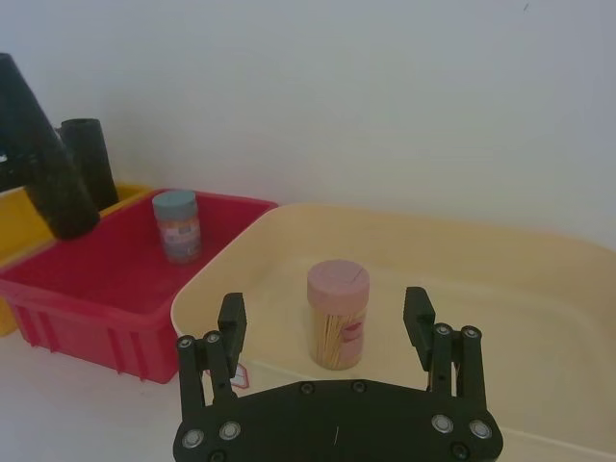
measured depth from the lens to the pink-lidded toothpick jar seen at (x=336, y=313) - 0.289 m.
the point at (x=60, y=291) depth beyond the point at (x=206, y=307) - 0.063 m.
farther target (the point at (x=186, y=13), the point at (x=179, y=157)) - The point at (x=179, y=157).
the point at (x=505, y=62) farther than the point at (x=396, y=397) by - 0.235 m.
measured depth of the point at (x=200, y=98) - 0.450 m.
